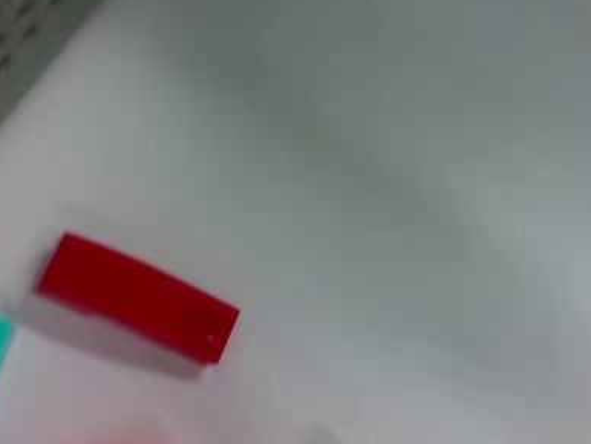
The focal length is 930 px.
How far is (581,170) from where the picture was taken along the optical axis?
26.9 cm

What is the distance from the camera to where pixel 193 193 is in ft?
0.81

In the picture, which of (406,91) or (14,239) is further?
(406,91)

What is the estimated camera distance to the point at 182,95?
253 mm

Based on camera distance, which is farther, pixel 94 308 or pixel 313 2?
pixel 313 2

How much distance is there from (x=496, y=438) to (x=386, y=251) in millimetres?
55

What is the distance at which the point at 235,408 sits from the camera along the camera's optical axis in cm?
23.2

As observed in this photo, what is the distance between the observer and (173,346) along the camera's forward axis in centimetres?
22.6

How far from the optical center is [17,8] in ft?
0.65

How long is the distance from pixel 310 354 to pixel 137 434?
4.7 centimetres

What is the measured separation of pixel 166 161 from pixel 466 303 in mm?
89

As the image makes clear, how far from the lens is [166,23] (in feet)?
0.85

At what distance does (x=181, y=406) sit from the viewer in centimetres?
23.0

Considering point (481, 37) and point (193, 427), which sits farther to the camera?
point (481, 37)

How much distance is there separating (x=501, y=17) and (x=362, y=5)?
0.141 feet

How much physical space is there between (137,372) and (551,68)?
0.15 meters

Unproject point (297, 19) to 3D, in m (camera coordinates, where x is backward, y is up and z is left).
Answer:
(-0.266, 0.059, -0.001)

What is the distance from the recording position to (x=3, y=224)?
0.23 m

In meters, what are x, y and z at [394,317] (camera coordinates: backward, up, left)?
(-0.246, -0.025, -0.026)

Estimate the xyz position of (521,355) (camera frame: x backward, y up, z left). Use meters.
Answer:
(-0.249, -0.035, -0.060)

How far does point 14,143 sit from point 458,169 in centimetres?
12.0
